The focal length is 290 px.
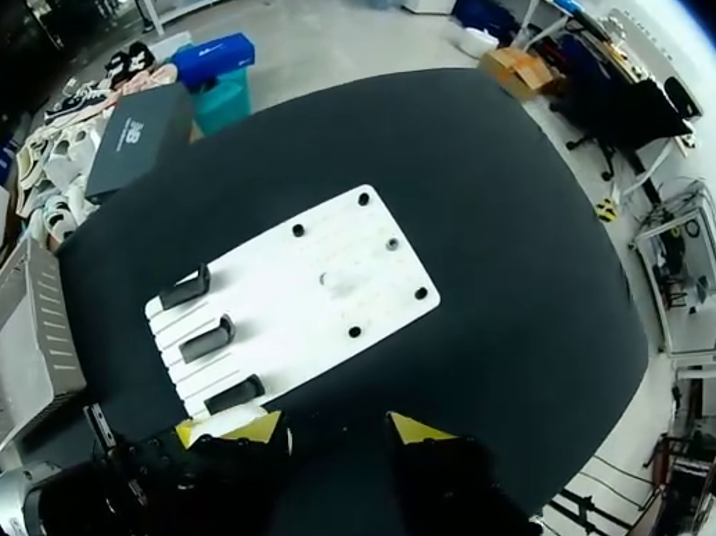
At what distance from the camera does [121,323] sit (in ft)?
0.877

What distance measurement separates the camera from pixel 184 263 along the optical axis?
0.295 meters

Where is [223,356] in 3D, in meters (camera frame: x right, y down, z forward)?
(-0.137, 0.089, 0.266)

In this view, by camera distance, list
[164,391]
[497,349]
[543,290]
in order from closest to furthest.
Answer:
1. [164,391]
2. [497,349]
3. [543,290]

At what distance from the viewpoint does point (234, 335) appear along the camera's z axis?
0.895ft

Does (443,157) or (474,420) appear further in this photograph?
(443,157)

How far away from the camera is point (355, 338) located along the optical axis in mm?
286

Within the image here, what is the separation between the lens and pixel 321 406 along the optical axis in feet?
0.892

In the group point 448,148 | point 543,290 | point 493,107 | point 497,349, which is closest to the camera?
point 497,349

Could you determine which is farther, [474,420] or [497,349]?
[497,349]

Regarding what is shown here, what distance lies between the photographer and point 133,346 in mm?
262

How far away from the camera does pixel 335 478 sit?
0.825ft

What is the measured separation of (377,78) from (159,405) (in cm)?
55.3

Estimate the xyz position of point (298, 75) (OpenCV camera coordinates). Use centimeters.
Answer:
(-31.5, -113.3, 140.7)

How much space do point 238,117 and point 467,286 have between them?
1161mm

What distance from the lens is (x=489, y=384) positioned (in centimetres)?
29.6

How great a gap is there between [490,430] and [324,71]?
71.23 inches

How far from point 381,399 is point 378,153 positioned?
0.295 meters

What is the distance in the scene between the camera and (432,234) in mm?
334

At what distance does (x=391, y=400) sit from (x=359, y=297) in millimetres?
114

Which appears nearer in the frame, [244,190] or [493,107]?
[244,190]

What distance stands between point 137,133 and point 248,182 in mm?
453

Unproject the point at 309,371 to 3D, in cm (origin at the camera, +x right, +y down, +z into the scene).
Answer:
(-4.8, 10.2, 27.3)
